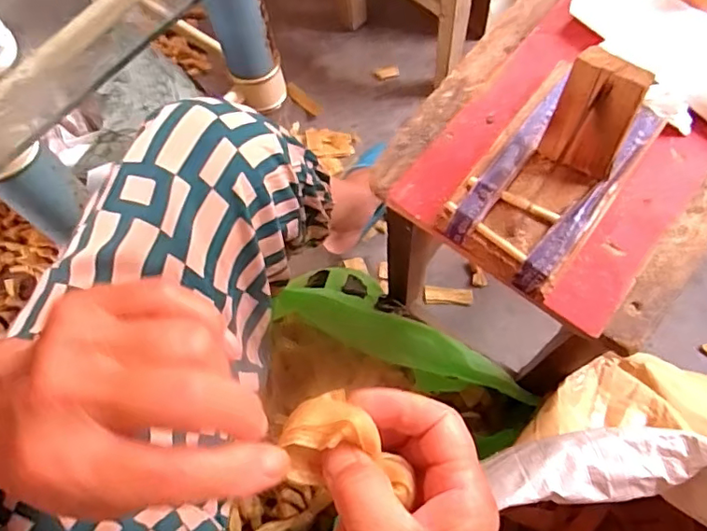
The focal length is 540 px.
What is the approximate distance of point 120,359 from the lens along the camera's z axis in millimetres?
196

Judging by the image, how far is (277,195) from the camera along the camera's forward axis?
444mm

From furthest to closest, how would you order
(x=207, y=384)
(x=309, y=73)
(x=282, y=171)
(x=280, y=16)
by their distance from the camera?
(x=280, y=16), (x=309, y=73), (x=282, y=171), (x=207, y=384)

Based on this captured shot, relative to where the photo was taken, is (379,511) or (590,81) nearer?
(379,511)

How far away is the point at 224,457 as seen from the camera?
0.640ft

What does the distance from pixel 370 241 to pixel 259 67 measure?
0.293 metres

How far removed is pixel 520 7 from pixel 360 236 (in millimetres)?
426

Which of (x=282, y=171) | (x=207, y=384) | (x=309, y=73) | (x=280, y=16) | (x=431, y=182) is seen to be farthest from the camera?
(x=280, y=16)

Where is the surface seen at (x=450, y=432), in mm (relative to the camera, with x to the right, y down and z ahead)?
(42, 72, 229)

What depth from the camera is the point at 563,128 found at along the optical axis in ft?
1.121

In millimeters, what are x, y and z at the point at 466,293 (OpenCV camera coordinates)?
(170, 42, 805)

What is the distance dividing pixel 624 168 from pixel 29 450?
0.361 m

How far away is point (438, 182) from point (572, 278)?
0.369 feet

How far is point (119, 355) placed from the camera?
0.646ft

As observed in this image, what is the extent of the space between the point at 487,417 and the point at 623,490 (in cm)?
24.9

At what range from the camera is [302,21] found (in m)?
1.112

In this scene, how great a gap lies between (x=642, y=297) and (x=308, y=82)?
0.769m

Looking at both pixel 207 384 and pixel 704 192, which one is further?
pixel 704 192

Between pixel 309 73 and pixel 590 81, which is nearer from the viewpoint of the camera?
pixel 590 81

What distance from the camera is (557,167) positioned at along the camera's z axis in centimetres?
36.1

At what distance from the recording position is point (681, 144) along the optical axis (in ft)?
1.265

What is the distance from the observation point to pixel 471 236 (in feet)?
1.149

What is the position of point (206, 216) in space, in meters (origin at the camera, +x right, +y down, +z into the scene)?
(-0.103, -0.035, 0.395)
